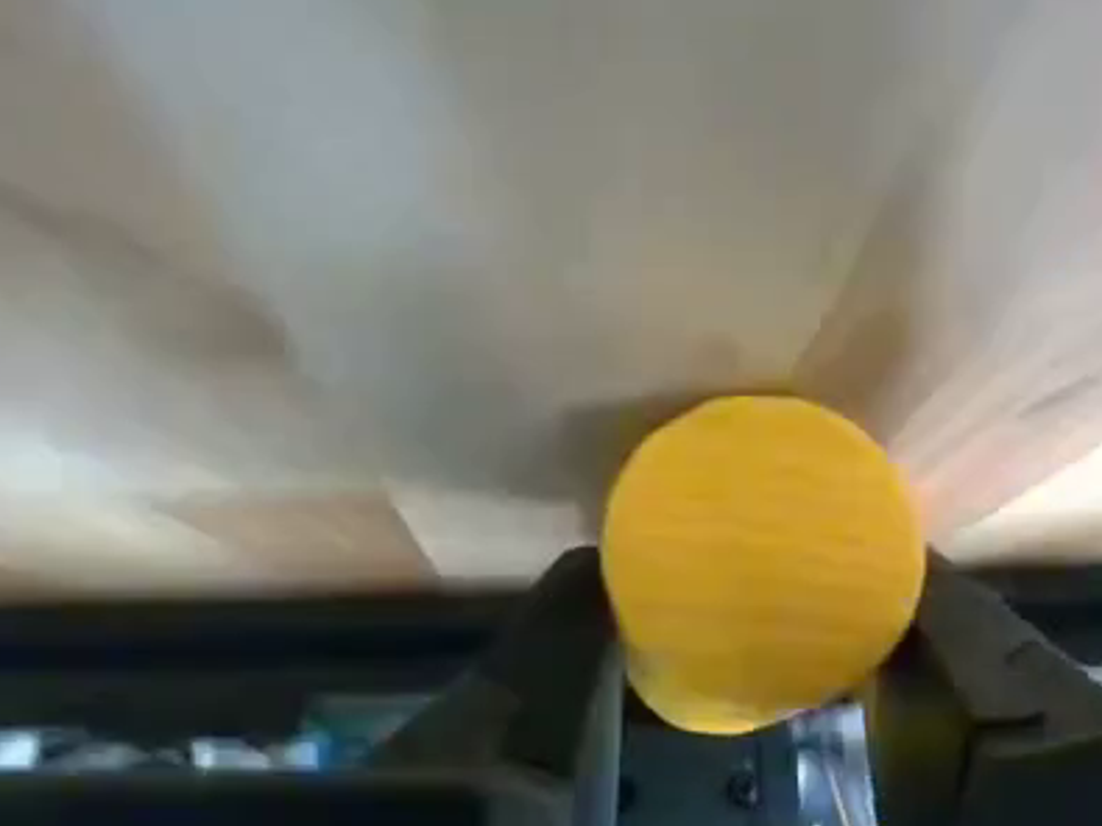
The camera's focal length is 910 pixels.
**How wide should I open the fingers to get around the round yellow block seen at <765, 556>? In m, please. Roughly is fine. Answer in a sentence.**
A grasp on the round yellow block seen at <765, 556> requires a jaw opening of about 0.03 m.

